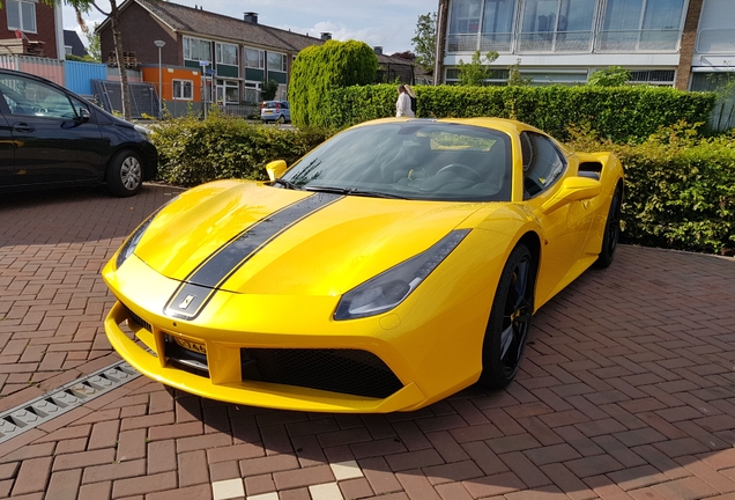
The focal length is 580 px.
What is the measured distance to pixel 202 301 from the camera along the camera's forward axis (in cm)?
226

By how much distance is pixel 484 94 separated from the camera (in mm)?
15414

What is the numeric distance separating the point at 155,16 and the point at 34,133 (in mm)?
44220

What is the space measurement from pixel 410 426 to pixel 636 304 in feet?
8.46

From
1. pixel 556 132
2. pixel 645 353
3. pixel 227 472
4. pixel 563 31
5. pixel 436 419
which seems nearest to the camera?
pixel 227 472

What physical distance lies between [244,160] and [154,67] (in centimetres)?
3508

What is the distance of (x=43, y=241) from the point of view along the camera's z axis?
5.25m

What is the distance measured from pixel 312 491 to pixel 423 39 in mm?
38067

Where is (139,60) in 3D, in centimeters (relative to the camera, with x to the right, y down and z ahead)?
(-1856, -1537, 4691)

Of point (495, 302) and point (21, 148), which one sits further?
point (21, 148)

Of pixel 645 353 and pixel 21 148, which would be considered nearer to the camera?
pixel 645 353

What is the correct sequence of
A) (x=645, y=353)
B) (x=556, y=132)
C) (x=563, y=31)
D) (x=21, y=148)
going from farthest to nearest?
1. (x=563, y=31)
2. (x=556, y=132)
3. (x=21, y=148)
4. (x=645, y=353)

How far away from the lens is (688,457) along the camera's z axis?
2449mm

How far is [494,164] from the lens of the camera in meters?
3.37

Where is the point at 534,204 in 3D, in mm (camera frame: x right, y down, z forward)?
(939, -257, 3242)

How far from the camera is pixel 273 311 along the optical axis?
2172 millimetres

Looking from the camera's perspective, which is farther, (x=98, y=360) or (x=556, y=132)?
(x=556, y=132)

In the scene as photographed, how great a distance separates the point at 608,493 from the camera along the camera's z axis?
2.19 metres

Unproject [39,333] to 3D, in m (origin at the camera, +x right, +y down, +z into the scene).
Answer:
(-1.91, 0.49, 3.36)

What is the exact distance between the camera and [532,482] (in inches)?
88.0

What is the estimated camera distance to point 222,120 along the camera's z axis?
321 inches

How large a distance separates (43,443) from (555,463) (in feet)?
6.86

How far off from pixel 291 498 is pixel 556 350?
1.99 metres
